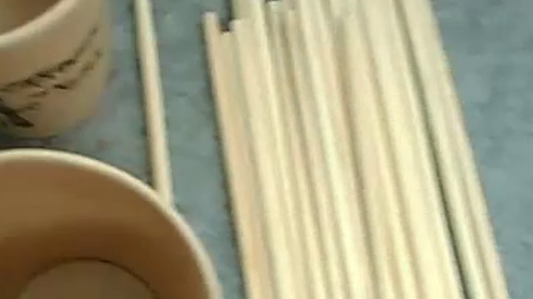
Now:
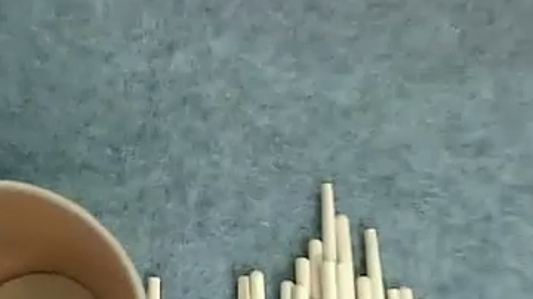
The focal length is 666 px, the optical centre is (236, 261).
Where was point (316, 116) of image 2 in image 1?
out of view
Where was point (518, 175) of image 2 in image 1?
out of view
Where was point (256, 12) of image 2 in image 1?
out of view
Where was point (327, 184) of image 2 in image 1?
out of view
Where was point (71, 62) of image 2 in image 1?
out of view
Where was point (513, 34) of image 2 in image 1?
out of view
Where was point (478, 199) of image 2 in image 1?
out of view
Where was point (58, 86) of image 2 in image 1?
out of view
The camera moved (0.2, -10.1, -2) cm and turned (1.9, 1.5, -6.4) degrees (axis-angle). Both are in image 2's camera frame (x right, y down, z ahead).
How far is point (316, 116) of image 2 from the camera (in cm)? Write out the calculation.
Match in image 1: out of view, so can't triangulate
Estimated depth ≈ 28.7 cm
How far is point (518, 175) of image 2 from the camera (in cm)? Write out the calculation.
Match in image 1: out of view, so can't triangulate
Estimated depth ≈ 28.9 cm
